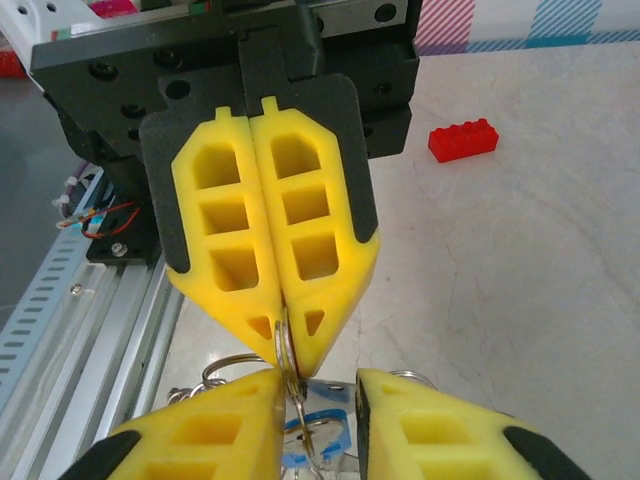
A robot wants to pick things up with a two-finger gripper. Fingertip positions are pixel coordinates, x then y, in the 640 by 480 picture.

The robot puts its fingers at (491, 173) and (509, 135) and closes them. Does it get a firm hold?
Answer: No

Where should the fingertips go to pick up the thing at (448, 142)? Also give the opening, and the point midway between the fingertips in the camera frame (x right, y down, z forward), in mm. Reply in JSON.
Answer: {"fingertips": [[422, 132], [448, 170]], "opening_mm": 68, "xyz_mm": [127, -97, 417]}

